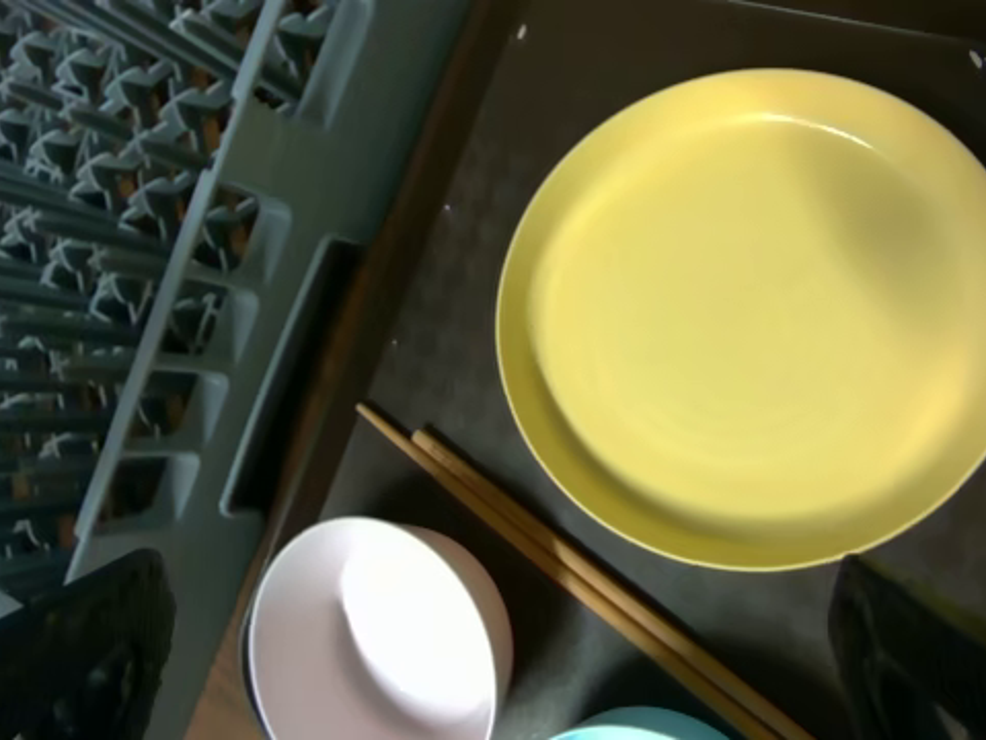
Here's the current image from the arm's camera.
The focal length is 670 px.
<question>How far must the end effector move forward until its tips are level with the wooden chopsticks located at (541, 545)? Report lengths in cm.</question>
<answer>15.9 centimetres</answer>
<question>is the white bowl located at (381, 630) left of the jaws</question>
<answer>Yes</answer>
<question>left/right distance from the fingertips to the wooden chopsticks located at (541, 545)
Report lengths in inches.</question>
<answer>Right 0.8 inches</answer>
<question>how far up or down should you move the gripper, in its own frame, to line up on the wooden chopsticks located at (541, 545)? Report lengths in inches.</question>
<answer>Down 4.7 inches</answer>
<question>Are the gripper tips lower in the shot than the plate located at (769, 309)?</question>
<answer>Yes</answer>
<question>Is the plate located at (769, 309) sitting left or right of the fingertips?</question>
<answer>Right</answer>
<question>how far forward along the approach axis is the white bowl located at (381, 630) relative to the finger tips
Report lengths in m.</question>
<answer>0.165 metres</answer>
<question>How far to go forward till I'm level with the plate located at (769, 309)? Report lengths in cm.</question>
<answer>17.3 centimetres</answer>
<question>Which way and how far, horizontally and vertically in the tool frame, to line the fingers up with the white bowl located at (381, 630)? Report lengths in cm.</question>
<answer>Left 5.5 centimetres / down 17.5 centimetres</answer>
